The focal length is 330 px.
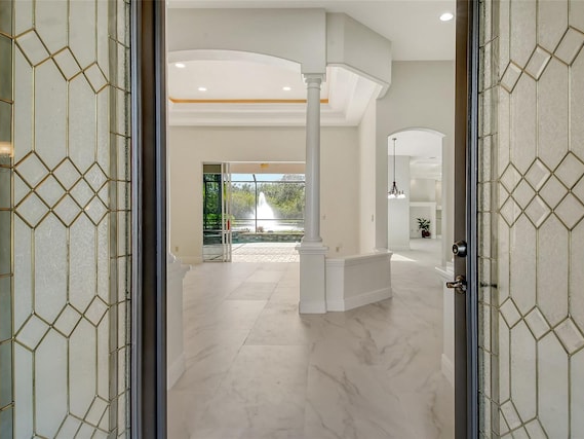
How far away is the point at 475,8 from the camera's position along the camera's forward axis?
1173 millimetres

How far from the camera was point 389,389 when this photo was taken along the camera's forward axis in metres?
2.04

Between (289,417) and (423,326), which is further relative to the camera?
(423,326)

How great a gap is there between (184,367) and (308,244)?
1784mm

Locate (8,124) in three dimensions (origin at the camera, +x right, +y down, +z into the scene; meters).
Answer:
(-0.66, -0.22, 0.79)

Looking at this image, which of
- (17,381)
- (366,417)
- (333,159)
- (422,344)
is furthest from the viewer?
(333,159)

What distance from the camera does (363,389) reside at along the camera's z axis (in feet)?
6.72

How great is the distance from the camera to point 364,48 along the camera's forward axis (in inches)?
155

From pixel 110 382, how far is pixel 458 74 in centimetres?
171

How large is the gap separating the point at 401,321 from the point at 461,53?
8.79 feet

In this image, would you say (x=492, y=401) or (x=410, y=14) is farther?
(x=410, y=14)

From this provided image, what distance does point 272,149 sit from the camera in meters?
7.36

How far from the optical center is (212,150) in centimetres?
742

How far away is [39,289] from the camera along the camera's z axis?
0.88 m

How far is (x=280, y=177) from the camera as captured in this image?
40.9ft

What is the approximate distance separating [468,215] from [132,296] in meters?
1.25

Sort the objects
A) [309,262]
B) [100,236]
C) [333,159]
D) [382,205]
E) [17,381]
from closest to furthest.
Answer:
[17,381] < [100,236] < [309,262] < [382,205] < [333,159]

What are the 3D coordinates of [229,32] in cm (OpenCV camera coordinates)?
(-66, -198, 353)

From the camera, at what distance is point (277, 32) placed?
11.6 ft

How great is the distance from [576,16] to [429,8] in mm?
3367

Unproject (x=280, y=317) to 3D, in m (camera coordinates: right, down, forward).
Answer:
(-0.12, 1.04, 3.52)

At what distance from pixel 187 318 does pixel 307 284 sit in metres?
1.33

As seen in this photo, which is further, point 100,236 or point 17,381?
point 100,236
